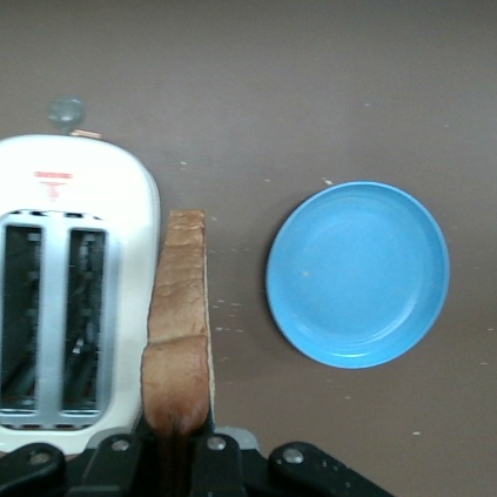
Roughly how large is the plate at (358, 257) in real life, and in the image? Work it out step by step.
Physical span ≈ 19.7 cm
Edges: (348, 183), (366, 366)
Apparent span = sqrt((366 - 348)^2 + (366 - 183)^2) = 184 px
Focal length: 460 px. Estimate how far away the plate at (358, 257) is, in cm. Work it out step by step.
Depth = focal length * physical span / apparent span = 460 * 19.7 / 184 = 49.2 cm
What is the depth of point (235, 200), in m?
0.475
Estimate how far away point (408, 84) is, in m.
0.488
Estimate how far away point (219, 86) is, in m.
0.462
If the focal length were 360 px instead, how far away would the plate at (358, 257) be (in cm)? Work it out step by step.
Depth = focal length * physical span / apparent span = 360 * 19.7 / 184 = 38.5 cm
